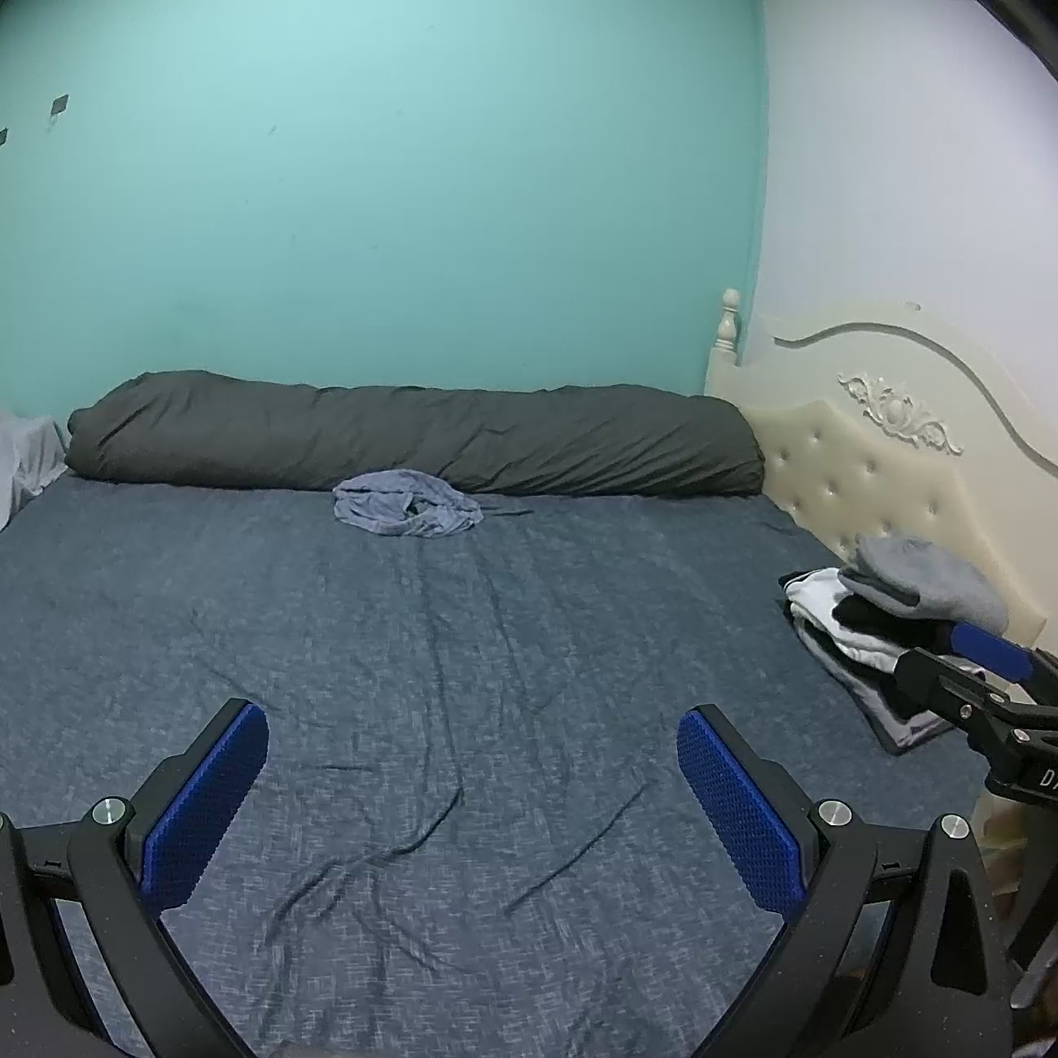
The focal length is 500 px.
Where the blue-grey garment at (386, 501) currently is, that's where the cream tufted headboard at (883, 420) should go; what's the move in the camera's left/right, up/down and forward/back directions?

left 105.3 cm, down 18.2 cm and forward 22.2 cm

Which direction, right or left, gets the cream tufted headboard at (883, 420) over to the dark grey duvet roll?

left

